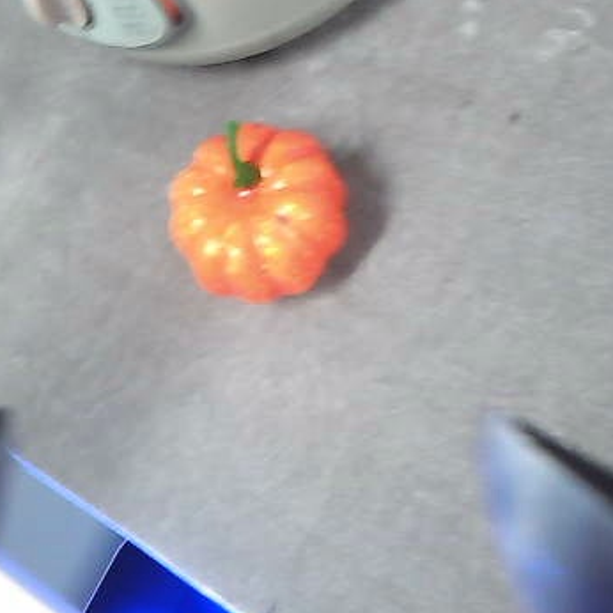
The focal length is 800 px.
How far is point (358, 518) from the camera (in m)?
0.336
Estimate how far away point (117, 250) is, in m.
0.424
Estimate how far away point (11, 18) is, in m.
0.511
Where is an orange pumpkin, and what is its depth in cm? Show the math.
Location: (257, 224)
Edges: (258, 124), (258, 302)
Size in the image = 302 - 124 = 178 px
True size ≈ 8.0 cm
Depth = focal length × true size / size in the image = 800 × 8.0 / 178 = 36.0 cm
